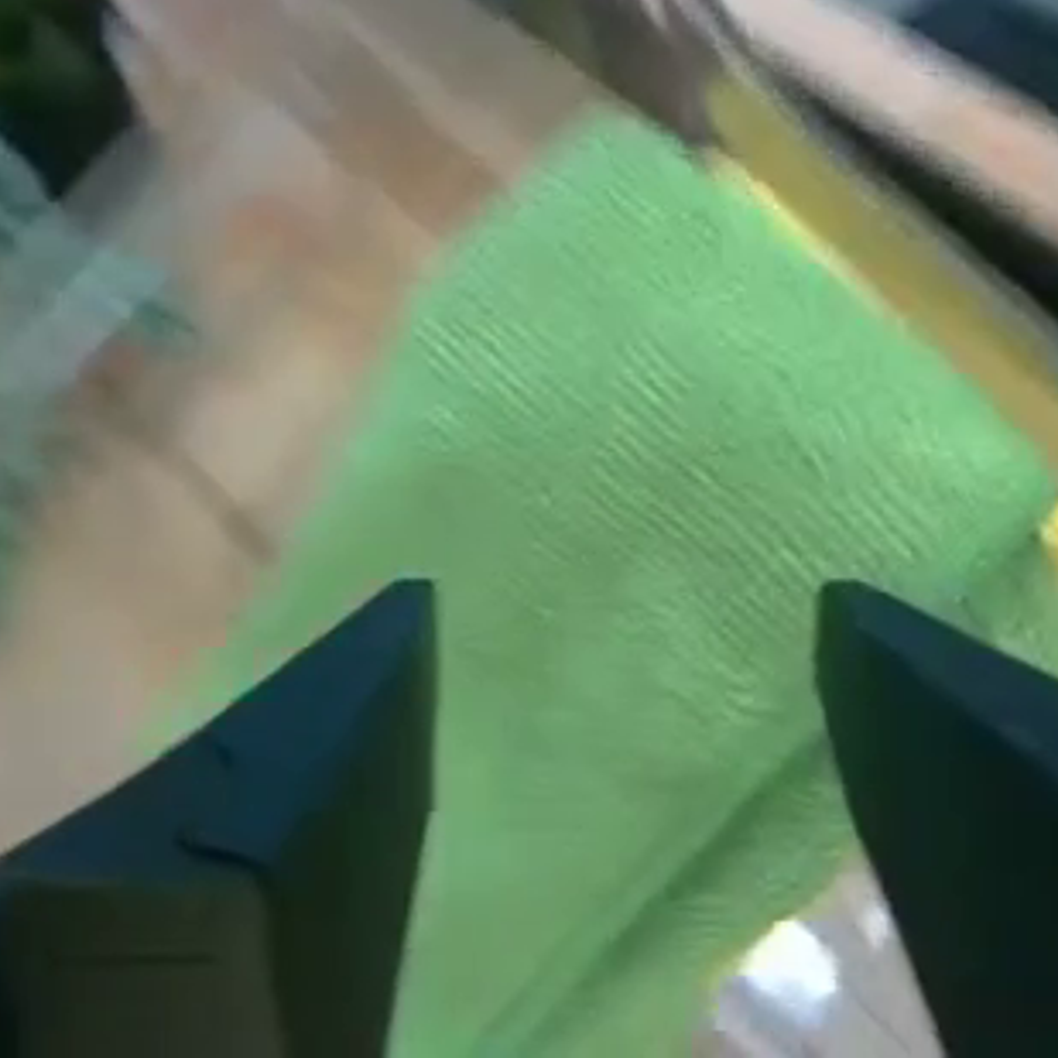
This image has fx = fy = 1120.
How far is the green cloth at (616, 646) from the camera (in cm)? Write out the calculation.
True size ≈ 9.6 cm
Edges: (378, 391), (831, 877)
Apparent size = √((831 − 378)² + (877 − 391)²) = 664 px
Depth = focal length × true size / apparent size = 1120 × 9.6 / 664 = 16.2 cm
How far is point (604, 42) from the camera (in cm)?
26.4
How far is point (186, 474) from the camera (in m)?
0.285
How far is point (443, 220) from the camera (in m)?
0.273
